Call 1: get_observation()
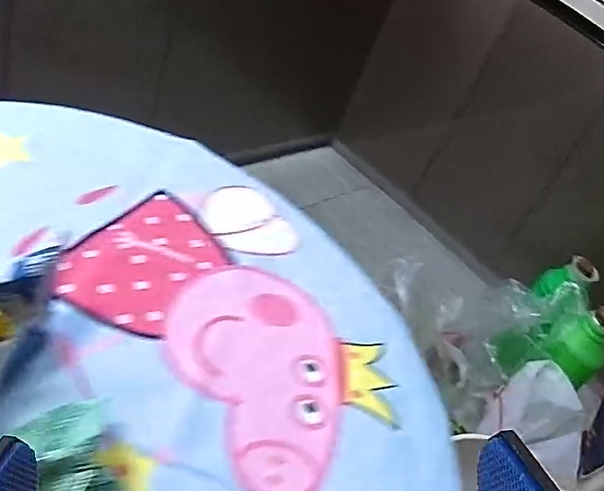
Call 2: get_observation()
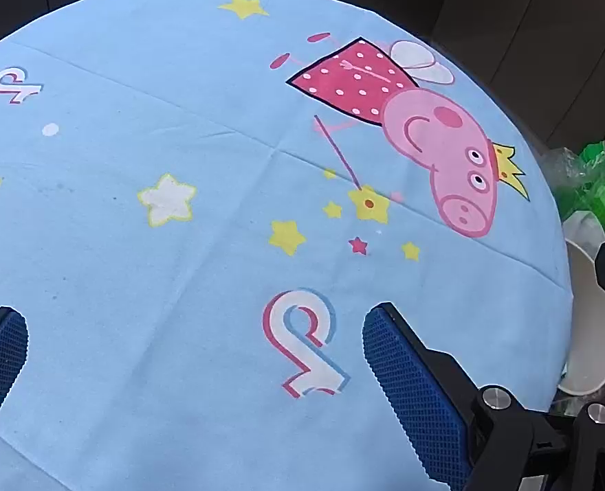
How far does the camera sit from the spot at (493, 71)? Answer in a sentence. The camera is 1.35 m from the spot at (493, 71).
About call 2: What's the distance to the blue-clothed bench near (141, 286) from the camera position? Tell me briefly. Roughly 0.22 m from the viewpoint.
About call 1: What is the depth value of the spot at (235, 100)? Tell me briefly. Depth: 1.26 m.
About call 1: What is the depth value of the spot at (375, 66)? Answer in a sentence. The spot at (375, 66) sits about 1.51 m away.
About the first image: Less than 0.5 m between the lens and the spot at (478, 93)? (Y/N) N
